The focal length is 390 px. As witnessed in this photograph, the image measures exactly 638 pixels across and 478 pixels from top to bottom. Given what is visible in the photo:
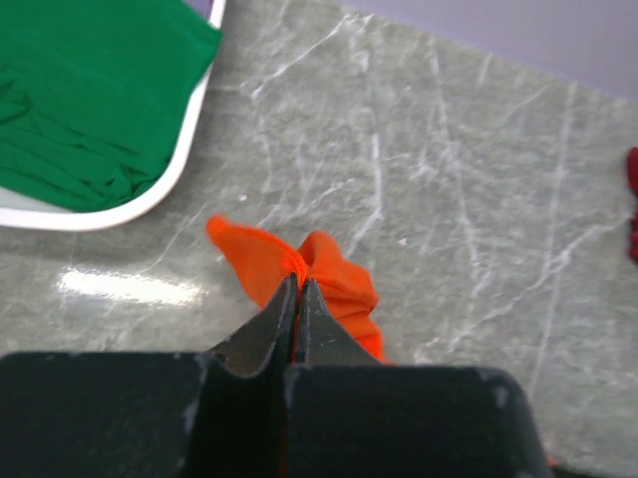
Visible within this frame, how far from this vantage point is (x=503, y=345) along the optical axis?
436 mm

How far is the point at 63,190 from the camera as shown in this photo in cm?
31.7

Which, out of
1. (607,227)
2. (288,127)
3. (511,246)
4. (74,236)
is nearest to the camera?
(74,236)

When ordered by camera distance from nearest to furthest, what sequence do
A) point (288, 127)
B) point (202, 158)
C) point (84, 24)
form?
1. point (84, 24)
2. point (202, 158)
3. point (288, 127)

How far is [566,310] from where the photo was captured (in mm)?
473

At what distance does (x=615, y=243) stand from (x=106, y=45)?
628 mm

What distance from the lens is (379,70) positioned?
46.8 centimetres

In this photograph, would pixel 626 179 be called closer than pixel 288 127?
No

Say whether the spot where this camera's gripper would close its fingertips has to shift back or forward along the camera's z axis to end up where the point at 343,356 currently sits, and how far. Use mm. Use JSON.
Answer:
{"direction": "back", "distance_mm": 115}

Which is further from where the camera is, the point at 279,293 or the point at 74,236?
the point at 74,236

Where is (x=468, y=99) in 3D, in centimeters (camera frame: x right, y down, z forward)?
(19.4, -18.4, 50.1)

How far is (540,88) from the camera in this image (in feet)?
1.794

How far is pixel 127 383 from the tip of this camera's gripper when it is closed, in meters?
0.117

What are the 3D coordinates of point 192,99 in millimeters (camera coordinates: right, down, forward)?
(-96, -109, 298)

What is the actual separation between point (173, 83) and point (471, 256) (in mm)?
353

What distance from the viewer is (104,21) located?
0.950 feet

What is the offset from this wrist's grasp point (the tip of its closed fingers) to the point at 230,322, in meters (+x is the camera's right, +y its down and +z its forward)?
(-0.073, 0.056, 0.206)

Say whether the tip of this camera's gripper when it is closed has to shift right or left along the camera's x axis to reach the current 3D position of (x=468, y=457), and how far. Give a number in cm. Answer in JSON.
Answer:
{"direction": "right", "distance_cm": 1.7}

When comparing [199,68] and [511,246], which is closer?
[199,68]

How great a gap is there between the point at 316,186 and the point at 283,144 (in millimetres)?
56

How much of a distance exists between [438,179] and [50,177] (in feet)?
1.271

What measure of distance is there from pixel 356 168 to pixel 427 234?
0.108 m

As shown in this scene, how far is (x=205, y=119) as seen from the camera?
391 millimetres

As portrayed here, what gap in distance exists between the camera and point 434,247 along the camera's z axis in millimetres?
436

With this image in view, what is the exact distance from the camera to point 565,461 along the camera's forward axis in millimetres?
427

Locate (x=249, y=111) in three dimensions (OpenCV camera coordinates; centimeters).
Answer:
(-7.1, -13.6, 40.7)

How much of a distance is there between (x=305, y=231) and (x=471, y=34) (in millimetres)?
357
